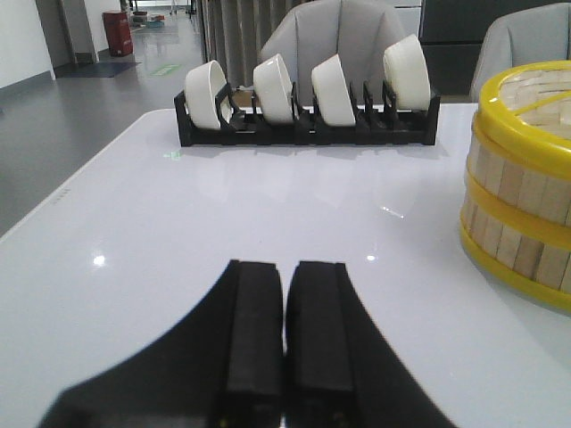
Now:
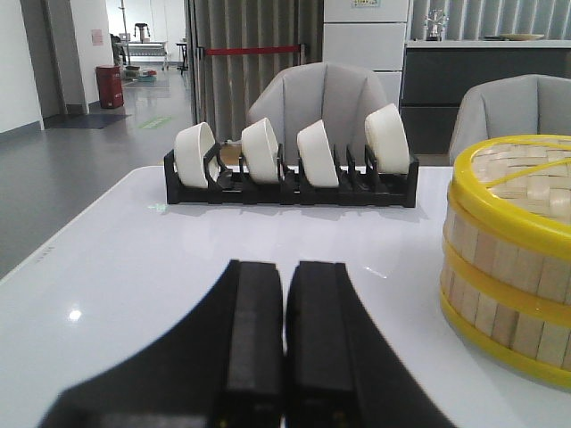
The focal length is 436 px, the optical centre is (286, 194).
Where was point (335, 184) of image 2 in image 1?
[352, 122]
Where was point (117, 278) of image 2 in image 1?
[134, 219]
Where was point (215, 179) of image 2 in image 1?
[228, 120]
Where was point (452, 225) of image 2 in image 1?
[476, 157]
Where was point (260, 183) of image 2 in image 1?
[274, 124]
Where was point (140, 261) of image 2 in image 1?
[156, 202]
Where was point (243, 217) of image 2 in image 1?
[257, 158]
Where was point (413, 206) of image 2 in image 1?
[433, 143]
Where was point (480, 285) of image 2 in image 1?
[504, 218]
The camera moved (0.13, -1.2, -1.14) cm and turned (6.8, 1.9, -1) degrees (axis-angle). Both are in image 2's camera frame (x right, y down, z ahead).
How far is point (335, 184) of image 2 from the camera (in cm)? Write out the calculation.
In image 1: (352, 122)
Lens distortion: small
With the camera's turn undone = (352, 122) rotated by (-6.8, -1.9, 1) degrees = (337, 176)
Shift in y = 176 - 184 = -8 px, too small to triangulate
Depth by eye ≈ 70.3 cm
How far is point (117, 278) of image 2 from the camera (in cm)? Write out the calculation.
In image 1: (134, 219)
Lens distortion: small
With the camera's turn undone = (134, 219) rotated by (-6.8, -1.9, 1) degrees = (114, 269)
Shift in y = 269 - 278 = -9 px, too small to triangulate
Depth by eye ≈ 50.3 cm
